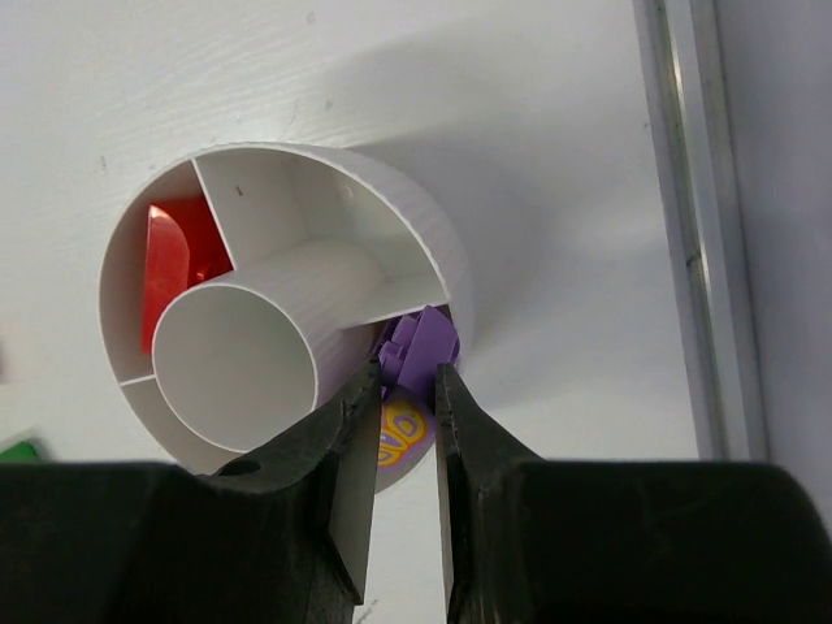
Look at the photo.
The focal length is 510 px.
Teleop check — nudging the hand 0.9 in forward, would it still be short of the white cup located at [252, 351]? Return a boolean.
True
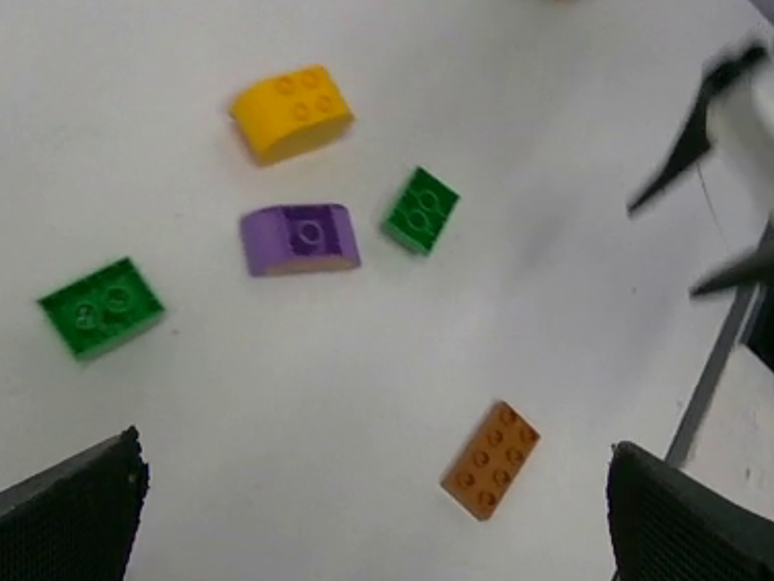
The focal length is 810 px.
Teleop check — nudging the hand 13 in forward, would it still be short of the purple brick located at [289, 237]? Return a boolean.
False
